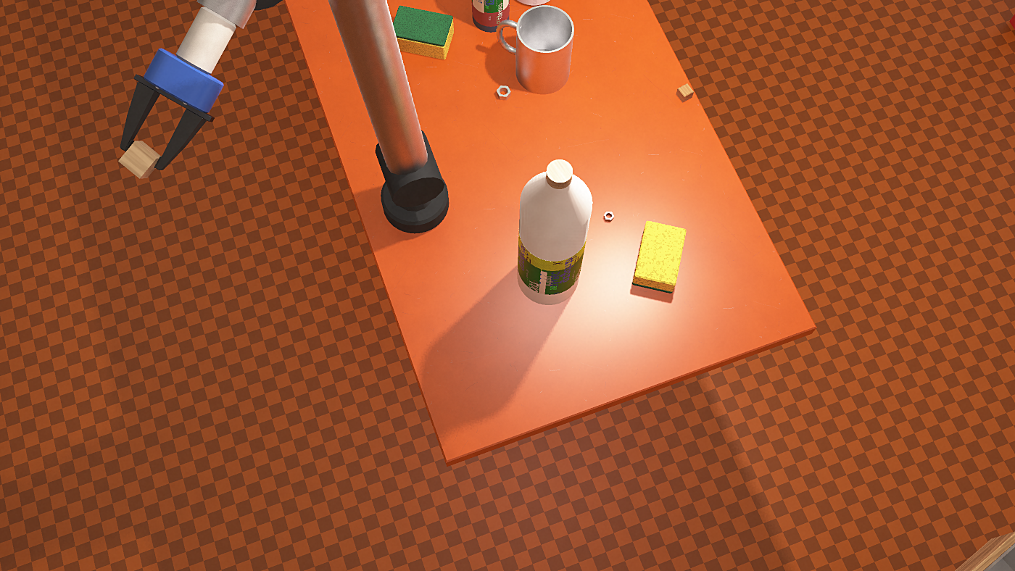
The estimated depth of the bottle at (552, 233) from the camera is 1.19 meters.
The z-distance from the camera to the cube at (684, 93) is 1.51 meters.
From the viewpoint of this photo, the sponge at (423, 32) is 1.53 meters away.
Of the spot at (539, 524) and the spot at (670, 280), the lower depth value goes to the spot at (670, 280).
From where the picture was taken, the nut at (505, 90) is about 1.53 meters away.
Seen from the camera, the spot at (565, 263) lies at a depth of 1.27 meters.
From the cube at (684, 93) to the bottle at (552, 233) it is 0.46 meters.
